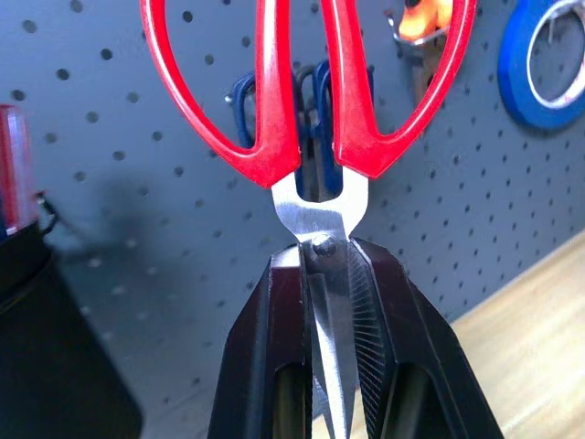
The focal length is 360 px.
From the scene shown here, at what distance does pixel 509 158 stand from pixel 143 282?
0.31 m

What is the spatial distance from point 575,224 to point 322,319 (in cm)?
39.1

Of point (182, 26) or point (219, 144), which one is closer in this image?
point (219, 144)

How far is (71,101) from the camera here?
0.635ft

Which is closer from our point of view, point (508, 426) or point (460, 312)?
point (508, 426)

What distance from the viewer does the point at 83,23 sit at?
0.610 feet

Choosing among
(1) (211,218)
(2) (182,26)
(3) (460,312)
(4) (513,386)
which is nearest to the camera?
(2) (182,26)

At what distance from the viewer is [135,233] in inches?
8.72

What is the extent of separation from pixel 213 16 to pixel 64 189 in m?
0.13

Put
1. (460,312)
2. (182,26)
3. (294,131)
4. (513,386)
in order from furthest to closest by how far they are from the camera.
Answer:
1. (460,312)
2. (513,386)
3. (182,26)
4. (294,131)

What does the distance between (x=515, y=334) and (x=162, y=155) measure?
12.68 inches

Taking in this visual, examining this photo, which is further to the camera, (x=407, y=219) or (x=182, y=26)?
(x=407, y=219)

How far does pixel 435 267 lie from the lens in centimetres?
32.3

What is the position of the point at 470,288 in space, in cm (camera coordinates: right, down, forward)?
(17.2, 6.5, 34.5)

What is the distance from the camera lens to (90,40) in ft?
0.62

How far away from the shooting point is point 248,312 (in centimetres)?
7.2

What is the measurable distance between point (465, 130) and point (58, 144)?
28.1cm

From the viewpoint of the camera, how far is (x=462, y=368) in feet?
0.20

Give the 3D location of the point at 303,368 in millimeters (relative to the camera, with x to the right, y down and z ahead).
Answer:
(2, 25, 60)

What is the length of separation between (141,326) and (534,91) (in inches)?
13.53

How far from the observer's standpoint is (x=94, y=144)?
7.95 inches

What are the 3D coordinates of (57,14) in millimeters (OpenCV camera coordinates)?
(-120, -106, 182)

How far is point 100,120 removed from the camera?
0.20 meters
